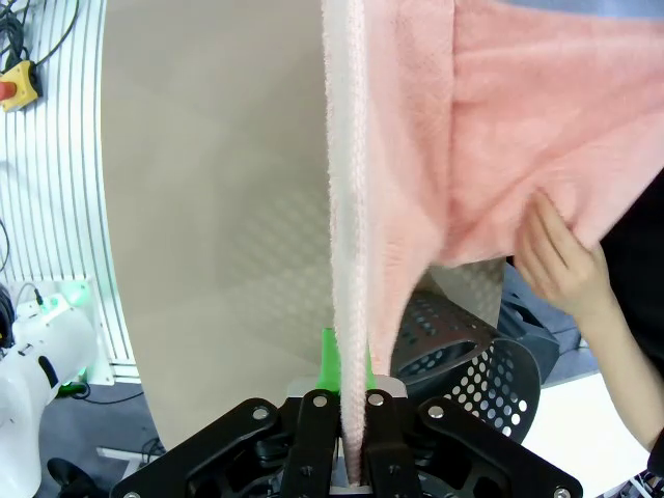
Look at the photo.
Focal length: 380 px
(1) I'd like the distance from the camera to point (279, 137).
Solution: It's 18.4 in away.
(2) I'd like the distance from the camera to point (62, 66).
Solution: It's 20.1 in away.
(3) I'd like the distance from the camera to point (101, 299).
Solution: It's 25.0 in away.
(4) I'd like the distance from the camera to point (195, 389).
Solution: It's 21.8 in away.
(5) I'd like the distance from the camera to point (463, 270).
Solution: It's 21.5 in away.
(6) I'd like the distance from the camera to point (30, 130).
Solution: It's 21.1 in away.
